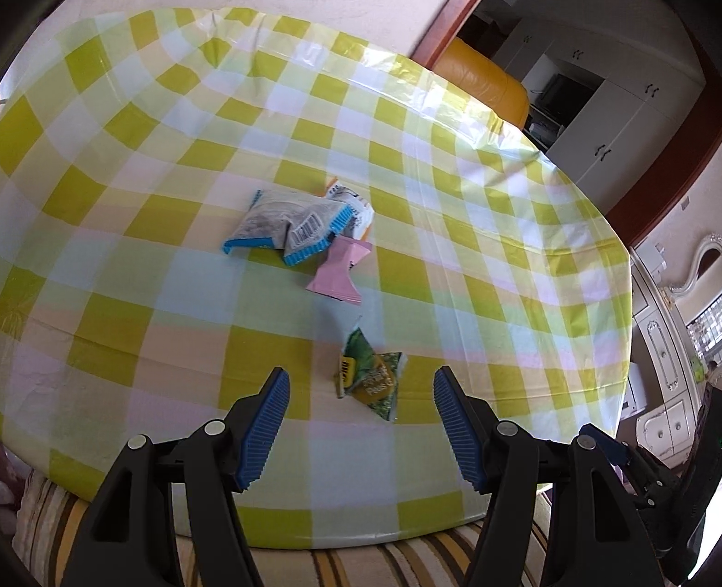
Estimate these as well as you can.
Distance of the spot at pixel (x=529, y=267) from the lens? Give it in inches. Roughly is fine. I'd estimate 16 inches.
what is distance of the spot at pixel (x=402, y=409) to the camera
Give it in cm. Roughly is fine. About 19 centimetres from the camera.
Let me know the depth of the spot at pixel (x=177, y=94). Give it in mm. It's 240 millimetres away.
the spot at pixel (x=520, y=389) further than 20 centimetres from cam Yes.
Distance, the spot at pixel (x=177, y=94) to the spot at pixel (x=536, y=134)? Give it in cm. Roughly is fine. About 293 centimetres.
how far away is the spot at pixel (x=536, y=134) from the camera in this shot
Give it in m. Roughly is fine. About 2.04 metres.
